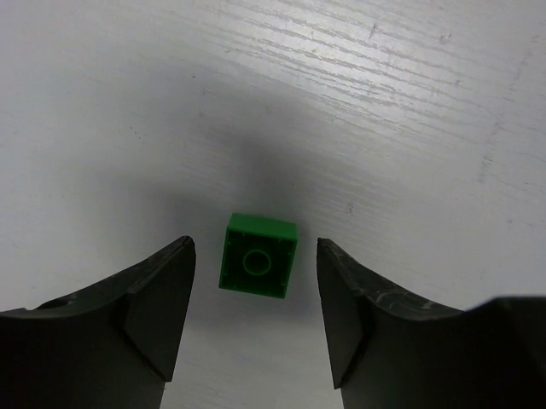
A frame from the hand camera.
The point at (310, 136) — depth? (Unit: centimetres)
Estimated at 15.5 centimetres.

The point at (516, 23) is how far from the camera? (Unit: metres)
I'd say 0.137 metres.

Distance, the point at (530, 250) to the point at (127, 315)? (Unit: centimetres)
My estimate is 18.9 centimetres.

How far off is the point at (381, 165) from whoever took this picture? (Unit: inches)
The camera is 6.2 inches from the point at (381, 165).

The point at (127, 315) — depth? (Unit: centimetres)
I'd estimate 7.9 centimetres.

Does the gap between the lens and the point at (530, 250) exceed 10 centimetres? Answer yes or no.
Yes.

